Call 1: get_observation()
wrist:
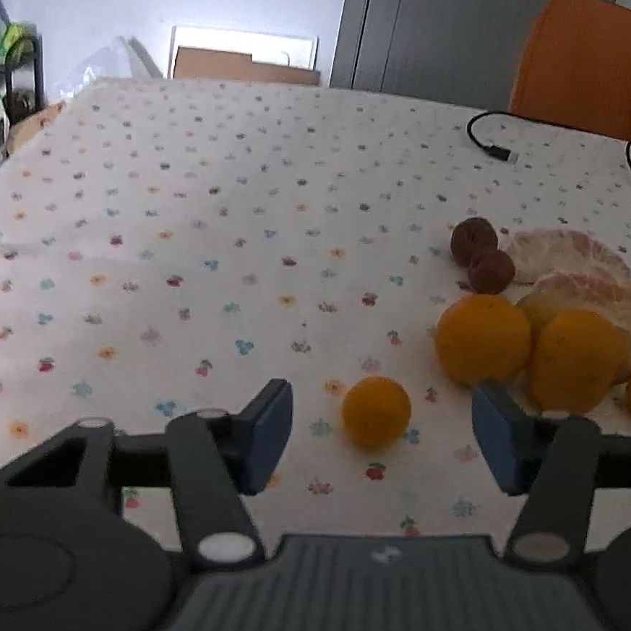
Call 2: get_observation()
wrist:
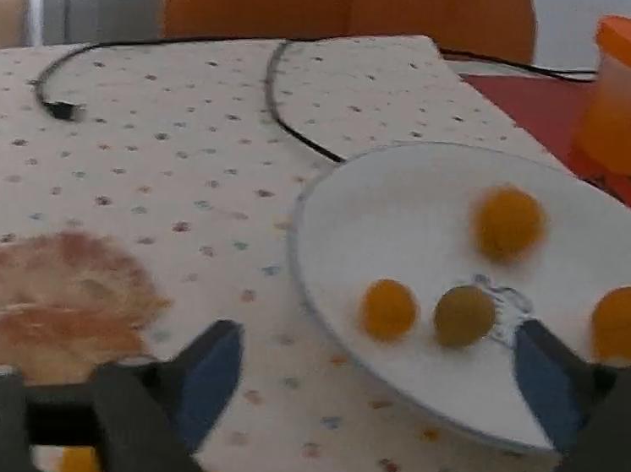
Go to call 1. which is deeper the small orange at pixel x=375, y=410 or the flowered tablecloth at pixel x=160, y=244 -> flowered tablecloth
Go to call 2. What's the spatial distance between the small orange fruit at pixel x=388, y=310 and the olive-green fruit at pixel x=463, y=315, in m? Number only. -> 0.03
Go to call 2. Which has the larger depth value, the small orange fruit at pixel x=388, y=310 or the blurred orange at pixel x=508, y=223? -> blurred orange
